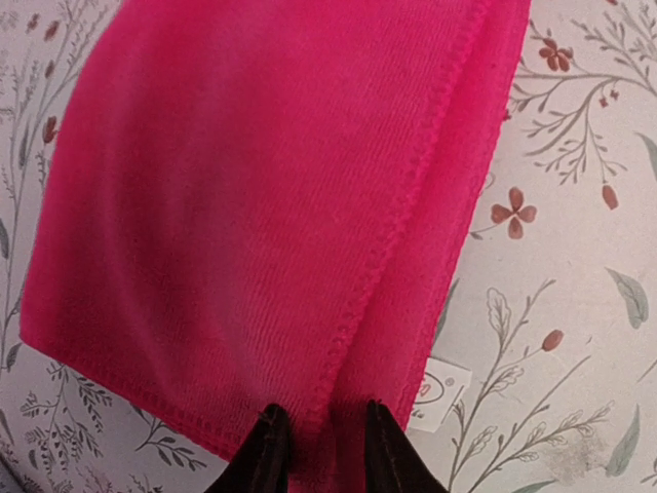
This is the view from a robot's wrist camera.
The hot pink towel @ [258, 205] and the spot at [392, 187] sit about 34 millimetres from each other.
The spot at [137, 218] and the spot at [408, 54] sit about 94 millimetres from each other.
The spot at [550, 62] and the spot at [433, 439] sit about 131 millimetres from each other.
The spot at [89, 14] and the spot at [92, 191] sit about 119 millimetres from each other.
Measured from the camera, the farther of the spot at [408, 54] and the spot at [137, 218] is the spot at [137, 218].
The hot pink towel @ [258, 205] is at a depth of 87 millimetres.
